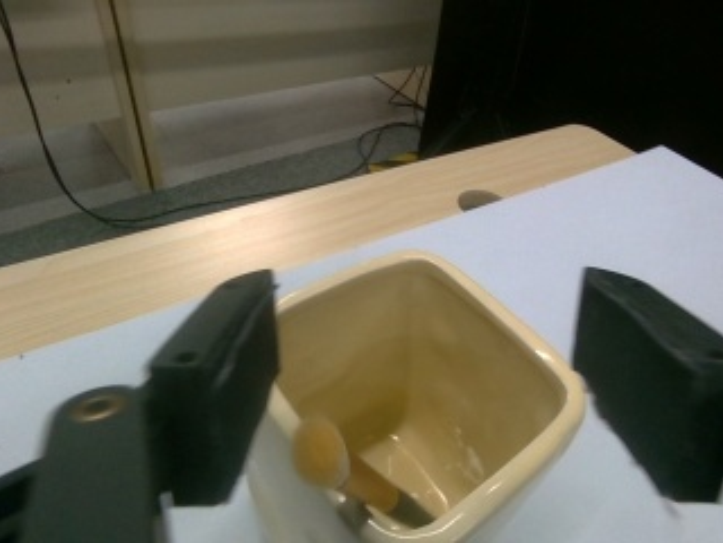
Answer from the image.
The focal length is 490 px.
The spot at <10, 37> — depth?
approximately 97.1 cm
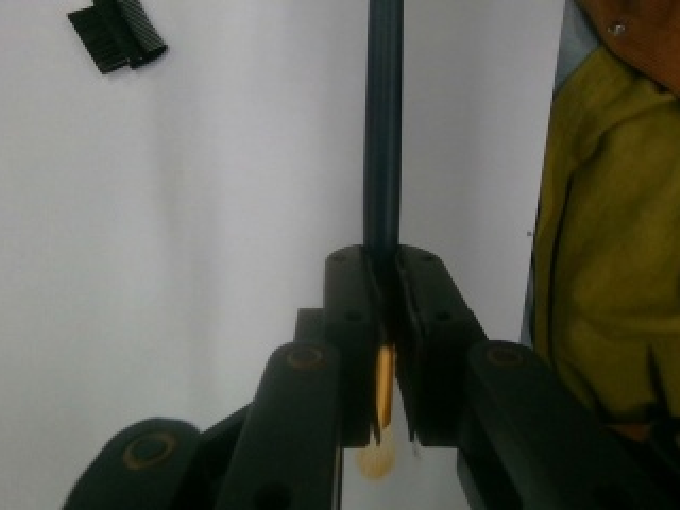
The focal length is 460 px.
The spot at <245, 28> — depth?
approximately 17.5 cm
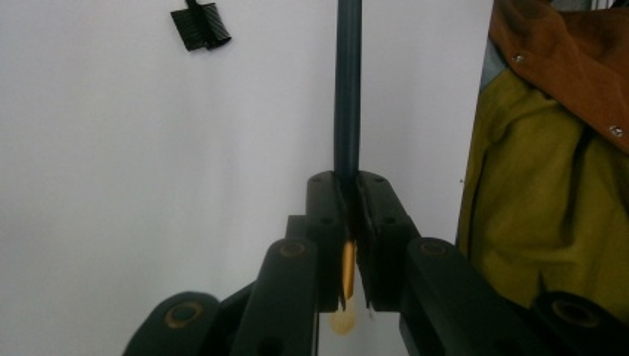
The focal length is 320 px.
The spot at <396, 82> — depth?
approximately 20.0 cm
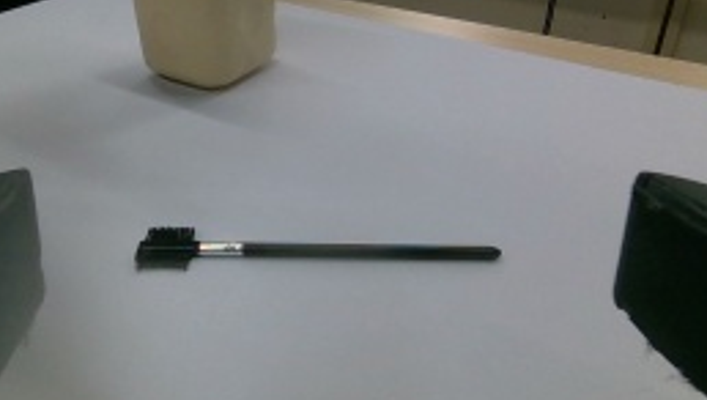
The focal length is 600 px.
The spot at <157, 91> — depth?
approximately 41.1 cm
